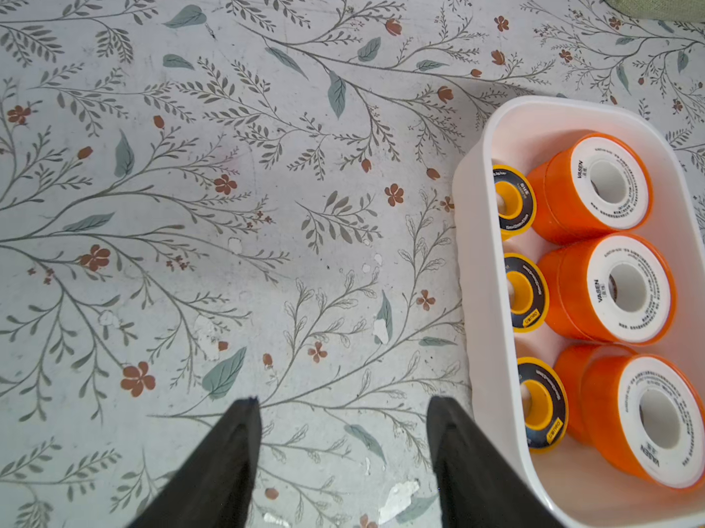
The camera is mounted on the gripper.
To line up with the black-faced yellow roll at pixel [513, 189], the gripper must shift right.
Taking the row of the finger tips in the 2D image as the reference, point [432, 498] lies below it.
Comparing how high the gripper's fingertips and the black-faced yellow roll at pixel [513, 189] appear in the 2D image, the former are lower.
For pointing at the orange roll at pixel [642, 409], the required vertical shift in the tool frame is down.
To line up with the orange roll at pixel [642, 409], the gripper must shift right.
